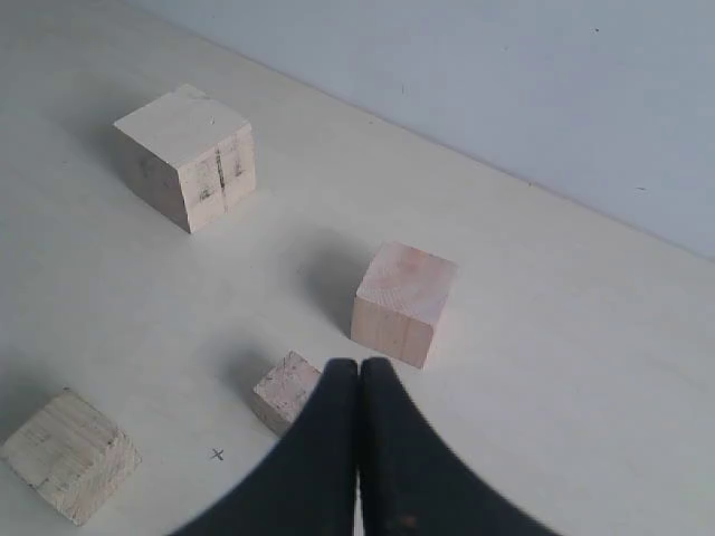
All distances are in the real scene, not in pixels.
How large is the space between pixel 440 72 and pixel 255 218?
0.747ft

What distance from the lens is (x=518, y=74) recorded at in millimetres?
494

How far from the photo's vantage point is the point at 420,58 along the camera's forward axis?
21.17 inches

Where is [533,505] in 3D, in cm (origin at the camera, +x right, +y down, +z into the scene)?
(11.6, 17.1, 36.4)

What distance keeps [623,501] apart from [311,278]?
27.5cm

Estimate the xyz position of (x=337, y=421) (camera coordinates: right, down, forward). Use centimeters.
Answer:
(-0.3, 2.9, 8.9)

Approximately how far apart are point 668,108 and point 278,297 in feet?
1.142

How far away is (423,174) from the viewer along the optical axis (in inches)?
21.75

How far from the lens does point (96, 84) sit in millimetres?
601

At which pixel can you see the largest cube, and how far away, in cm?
(191, 156), 43.5 cm

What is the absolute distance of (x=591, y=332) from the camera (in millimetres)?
452

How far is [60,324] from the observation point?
1.372ft

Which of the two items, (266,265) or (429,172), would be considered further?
(429,172)

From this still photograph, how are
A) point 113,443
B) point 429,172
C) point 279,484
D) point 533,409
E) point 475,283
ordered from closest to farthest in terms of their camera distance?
1. point 279,484
2. point 113,443
3. point 533,409
4. point 475,283
5. point 429,172

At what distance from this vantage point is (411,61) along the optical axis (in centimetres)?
54.5

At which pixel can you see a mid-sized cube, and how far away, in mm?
[402, 305], 382 mm

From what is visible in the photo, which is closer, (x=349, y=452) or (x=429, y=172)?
(x=349, y=452)

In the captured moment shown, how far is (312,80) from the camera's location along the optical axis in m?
0.632

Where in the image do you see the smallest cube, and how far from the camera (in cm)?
(288, 391), 35.1 cm

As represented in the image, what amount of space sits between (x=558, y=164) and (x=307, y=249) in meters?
0.255
